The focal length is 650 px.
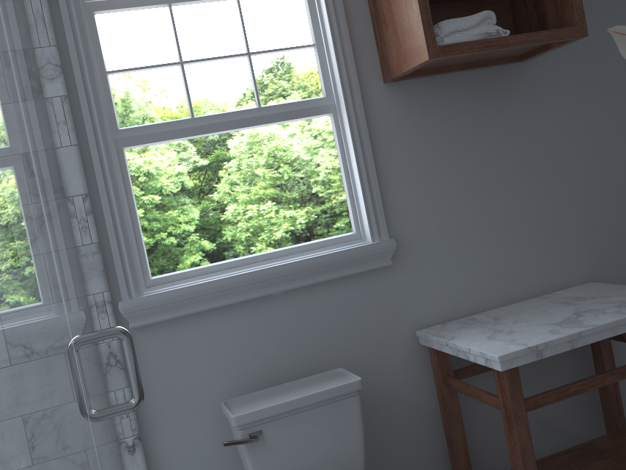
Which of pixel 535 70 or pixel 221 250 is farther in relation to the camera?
pixel 221 250

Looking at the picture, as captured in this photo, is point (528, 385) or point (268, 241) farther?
point (268, 241)

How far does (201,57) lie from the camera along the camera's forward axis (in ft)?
49.3

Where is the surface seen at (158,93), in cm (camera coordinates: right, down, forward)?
(-354, -324, 1478)

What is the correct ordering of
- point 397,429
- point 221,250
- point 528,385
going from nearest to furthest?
point 397,429 < point 528,385 < point 221,250

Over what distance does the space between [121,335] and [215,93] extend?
46.4 ft

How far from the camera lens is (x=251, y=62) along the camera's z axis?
7.81ft

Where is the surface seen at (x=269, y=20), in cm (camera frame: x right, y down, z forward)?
(-103, -508, 1527)

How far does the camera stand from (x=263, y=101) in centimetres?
1501

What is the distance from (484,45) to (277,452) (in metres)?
1.50

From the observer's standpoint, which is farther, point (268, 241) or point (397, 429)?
point (268, 241)

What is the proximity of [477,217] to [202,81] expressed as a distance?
521 inches

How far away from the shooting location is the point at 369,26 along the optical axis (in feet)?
8.03

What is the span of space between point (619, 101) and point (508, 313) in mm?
1085

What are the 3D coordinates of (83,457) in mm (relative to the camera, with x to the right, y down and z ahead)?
(-356, 343, 1004)

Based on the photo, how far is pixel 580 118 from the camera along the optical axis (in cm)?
275

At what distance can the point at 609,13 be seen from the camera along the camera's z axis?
280 cm

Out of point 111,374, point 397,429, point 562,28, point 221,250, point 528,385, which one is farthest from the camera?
point 221,250

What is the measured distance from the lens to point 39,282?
1.27m

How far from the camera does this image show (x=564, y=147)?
2.72 meters

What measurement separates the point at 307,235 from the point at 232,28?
206 inches

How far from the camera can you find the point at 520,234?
8.71ft

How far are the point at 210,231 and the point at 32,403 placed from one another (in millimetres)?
13254
